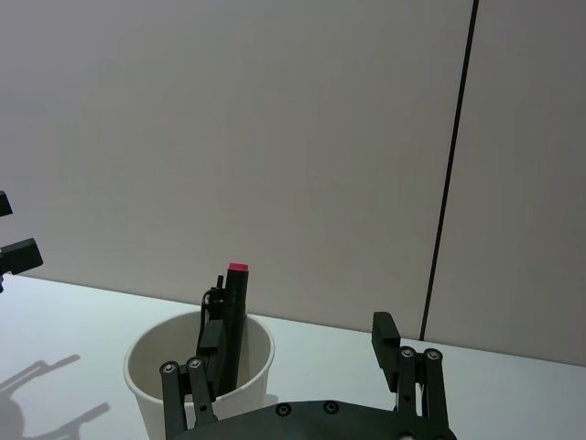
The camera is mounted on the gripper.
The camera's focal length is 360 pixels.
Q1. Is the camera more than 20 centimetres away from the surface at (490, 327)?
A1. Yes

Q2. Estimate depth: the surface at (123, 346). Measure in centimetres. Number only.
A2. 39.6

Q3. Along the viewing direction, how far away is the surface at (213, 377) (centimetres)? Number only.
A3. 13.9

